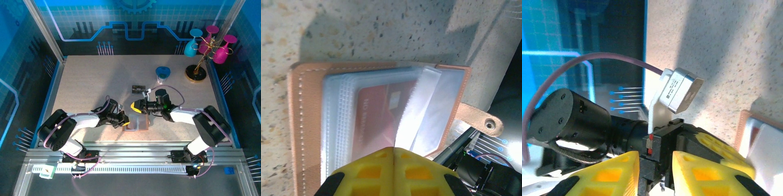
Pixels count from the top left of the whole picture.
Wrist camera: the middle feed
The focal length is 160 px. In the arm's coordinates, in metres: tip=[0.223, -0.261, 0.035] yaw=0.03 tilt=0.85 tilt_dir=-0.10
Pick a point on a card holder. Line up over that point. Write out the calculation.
Card holder: at (306, 123)
Spot straight below the gripper: (375, 142)
Offset right in the picture ~ -0.032 m
Offset up in the picture ~ 0.034 m
Picture right, in the arm's axes = (cos(yaw), sin(yaw)) = (cos(0.03), sin(0.03)) = (1.000, 0.030)
Picture up, in the arm's axes = (-sin(yaw), cos(yaw)) = (-0.030, 1.000)
Move = offset right * picture right + offset up * picture up = -0.032 * (1.000, 0.030) + 0.034 * (-0.030, 1.000) = (-0.033, 0.033) m
New position = tip + move = (0.223, -0.261) + (-0.033, 0.033) = (0.190, -0.228) m
Distance to move = sqrt((-0.033)**2 + 0.033**2) = 0.047 m
Already lined up (within 0.02 m)? 0.047 >= 0.02, so no
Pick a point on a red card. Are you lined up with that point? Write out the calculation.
Red card: at (377, 118)
Spot straight below the gripper: (375, 142)
Offset right in the picture ~ 0.004 m
Offset up in the picture ~ 0.018 m
Picture right, in the arm's axes = (cos(yaw), sin(yaw)) = (cos(0.03), sin(0.03)) = (1.000, 0.030)
Picture up, in the arm's axes = (-sin(yaw), cos(yaw)) = (-0.030, 1.000)
Move = offset right * picture right + offset up * picture up = 0.004 * (1.000, 0.030) + 0.018 * (-0.030, 1.000) = (0.003, 0.018) m
New position = tip + move = (0.223, -0.261) + (0.003, 0.018) = (0.226, -0.243) m
Distance to move = sqrt(0.003**2 + 0.018**2) = 0.018 m
Lined up (within 0.02 m)? 0.018 < 0.02, so yes
